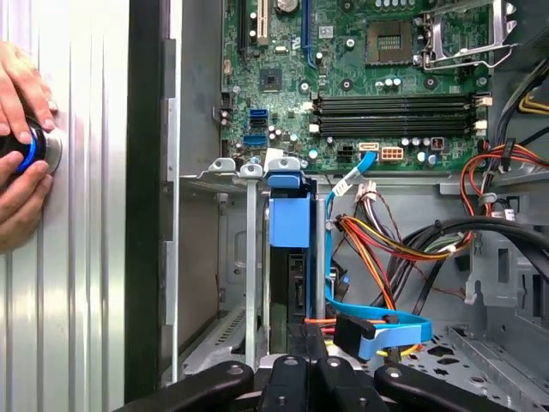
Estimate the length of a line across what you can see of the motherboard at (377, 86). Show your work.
Physical span ≈ 24.7 cm
Opposite edges: (222, 86), (489, 86)
Span in pixels = 489 - 222 = 267 px
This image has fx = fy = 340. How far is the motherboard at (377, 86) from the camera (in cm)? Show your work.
Depth = focal length · physical span / span in pixels = 340 · 24.7 / 267 = 31.5 cm
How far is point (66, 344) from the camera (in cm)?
37.3
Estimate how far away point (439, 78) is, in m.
0.31
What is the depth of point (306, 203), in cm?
18.3
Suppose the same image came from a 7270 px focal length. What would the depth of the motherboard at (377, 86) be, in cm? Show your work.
Depth = focal length · physical span / span in pixels = 7270 · 24.7 / 267 = 672.5 cm
